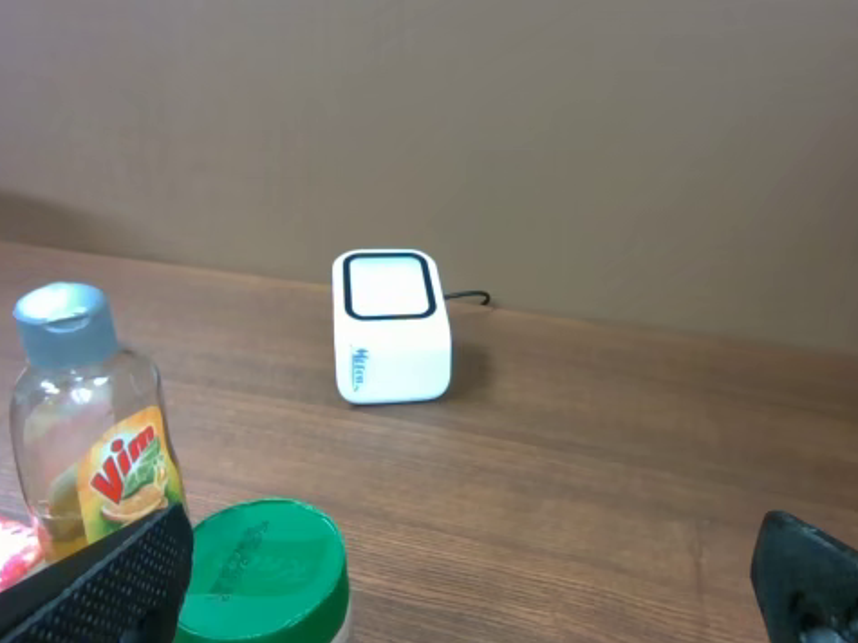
> Question for the scene: gripper goes 10 centimetres ahead in its facing direction — is the white scanner at [392, 326] still beyond it?
Yes.
> How far to the left or right of where the gripper is pointing is the white scanner at [392, 326]? No need to be exact. Tell me briefly.
Estimate: 6 centimetres to the left.
